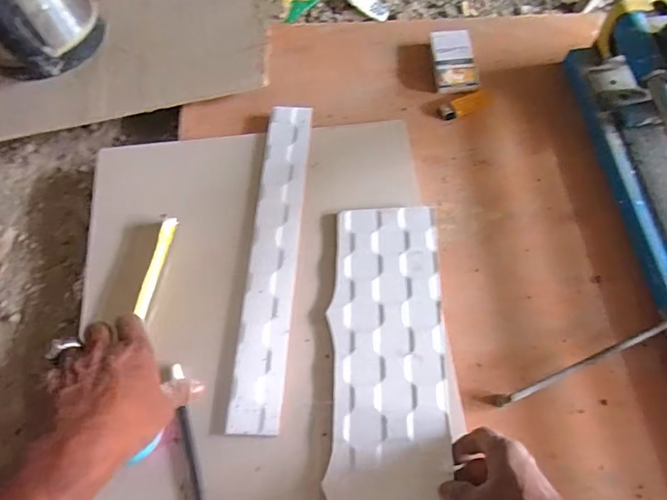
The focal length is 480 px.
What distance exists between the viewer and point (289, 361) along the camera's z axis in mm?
503

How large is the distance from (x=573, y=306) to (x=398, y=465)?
0.264 m

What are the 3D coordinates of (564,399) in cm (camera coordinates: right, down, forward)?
(24.0, 15.6, 48.7)

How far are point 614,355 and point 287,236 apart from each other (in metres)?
0.383

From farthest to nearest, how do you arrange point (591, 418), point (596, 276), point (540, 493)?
point (596, 276) → point (591, 418) → point (540, 493)

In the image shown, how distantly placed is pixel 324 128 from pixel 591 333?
1.333 ft

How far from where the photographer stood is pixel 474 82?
0.619m

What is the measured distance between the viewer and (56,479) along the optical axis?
28.6cm

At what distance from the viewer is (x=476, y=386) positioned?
502 millimetres

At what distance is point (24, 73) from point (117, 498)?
0.528 m

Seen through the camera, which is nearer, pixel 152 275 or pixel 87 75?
pixel 152 275

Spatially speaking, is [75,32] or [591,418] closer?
[591,418]

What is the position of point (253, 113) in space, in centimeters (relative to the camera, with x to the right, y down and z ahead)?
(-10.0, -17.3, 62.0)

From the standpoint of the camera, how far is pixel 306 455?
1.543 ft

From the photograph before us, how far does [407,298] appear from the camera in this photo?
514 millimetres

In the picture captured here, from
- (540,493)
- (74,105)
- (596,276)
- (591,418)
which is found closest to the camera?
(540,493)

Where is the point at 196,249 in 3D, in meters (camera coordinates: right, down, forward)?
(-0.158, -0.001, 0.570)

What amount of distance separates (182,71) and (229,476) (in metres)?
0.502

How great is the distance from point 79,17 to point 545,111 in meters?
0.619

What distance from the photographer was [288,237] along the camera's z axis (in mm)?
552

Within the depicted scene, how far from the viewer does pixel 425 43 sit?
678 mm

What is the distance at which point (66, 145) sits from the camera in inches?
26.14

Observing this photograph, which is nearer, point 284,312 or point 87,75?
point 284,312
